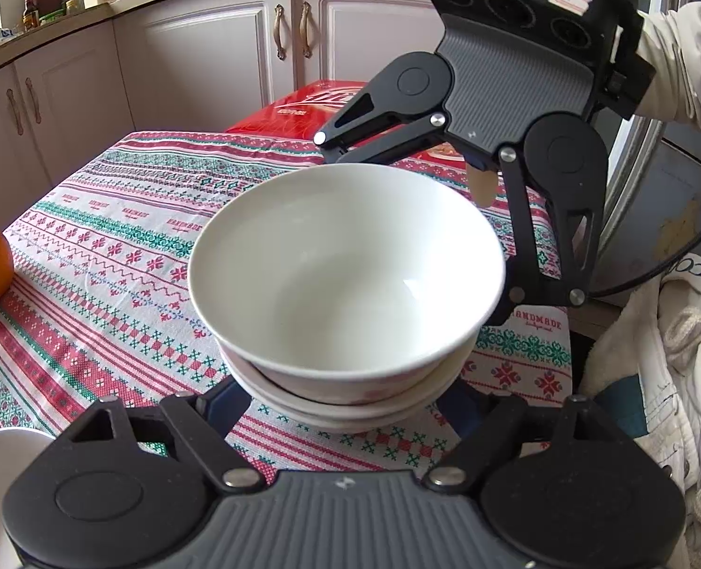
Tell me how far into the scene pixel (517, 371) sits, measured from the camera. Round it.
19 cm.

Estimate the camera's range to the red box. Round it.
48 cm.

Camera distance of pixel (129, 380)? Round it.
17 cm.

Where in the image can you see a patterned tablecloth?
(114, 268)

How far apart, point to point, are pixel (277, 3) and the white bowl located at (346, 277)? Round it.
79 cm.

